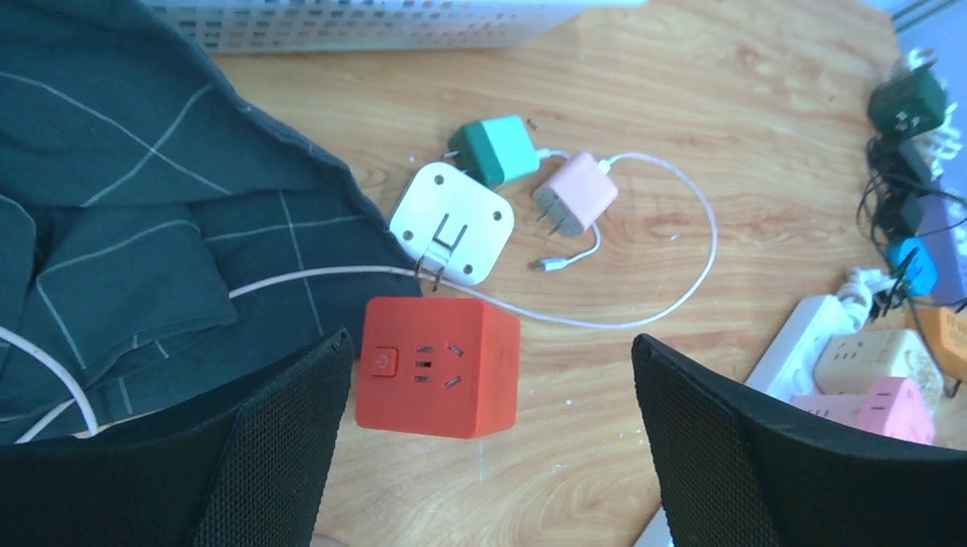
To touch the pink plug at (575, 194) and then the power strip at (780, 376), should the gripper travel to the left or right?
right

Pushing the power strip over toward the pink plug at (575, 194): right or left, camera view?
left

